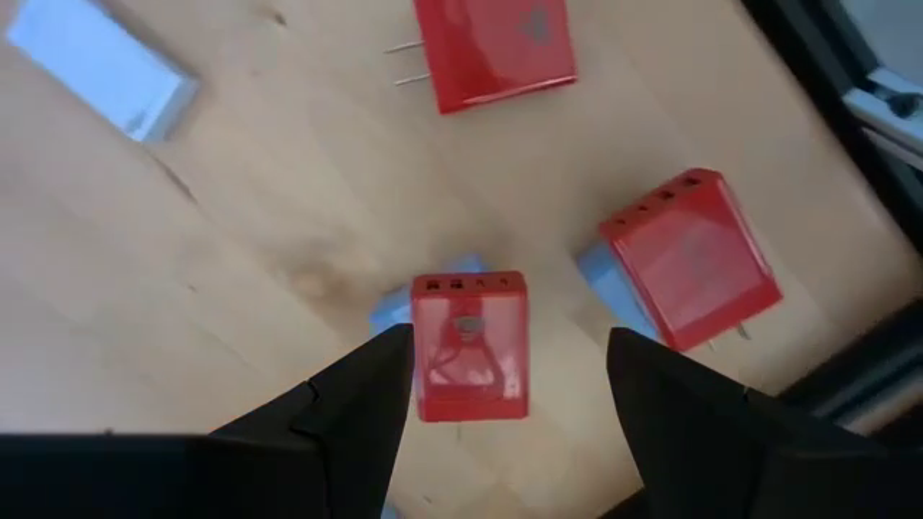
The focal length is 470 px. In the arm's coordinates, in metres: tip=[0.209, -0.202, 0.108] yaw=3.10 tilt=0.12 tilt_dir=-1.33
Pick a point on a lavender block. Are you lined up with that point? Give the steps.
Lavender block: at (101, 65)
Going straight down, the gripper lands at: (496, 246)
Offset right in the image ≈ -0.162 m
Offset up in the image ≈ 0.080 m
Image right, in the arm's axes = (cos(yaw), sin(yaw)) = (cos(3.10), sin(3.10)) = (-0.999, 0.042)
Image up, in the arm's axes = (-sin(yaw), cos(yaw)) = (-0.042, -0.999)
Move = offset right × image right + offset up × image up = -0.162 × (-0.999, 0.042) + 0.080 × (-0.042, -0.999) = (0.158, -0.087) m
Target = tip + move = (0.209, -0.202) + (0.158, -0.087) = (0.367, -0.289) m
Length of the move = √(0.158² + (-0.087)²) = 0.180 m
Lined up (within 0.02 m)? 0.180 ≥ 0.02, so no
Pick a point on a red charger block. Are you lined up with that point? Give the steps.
Red charger block: at (469, 346)
Going straight down, the gripper lands at: (496, 246)
Offset right in the image ≈ -0.012 m
Offset up in the image ≈ -0.029 m
Image right, in the arm's axes = (cos(yaw), sin(yaw)) = (cos(3.10), sin(3.10)) = (-0.999, 0.042)
Image up, in the arm's axes = (-sin(yaw), cos(yaw)) = (-0.042, -0.999)
Move = offset right × image right + offset up × image up = -0.012 × (-0.999, 0.042) + (-0.029) × (-0.042, -0.999) = (0.013, 0.028) m
Target = tip + move = (0.209, -0.202) + (0.013, 0.028) = (0.222, -0.174) m
Length of the move = √(0.013² + 0.028²) = 0.031 m
Lined up (within 0.02 m)? 0.031 ≥ 0.02, so no
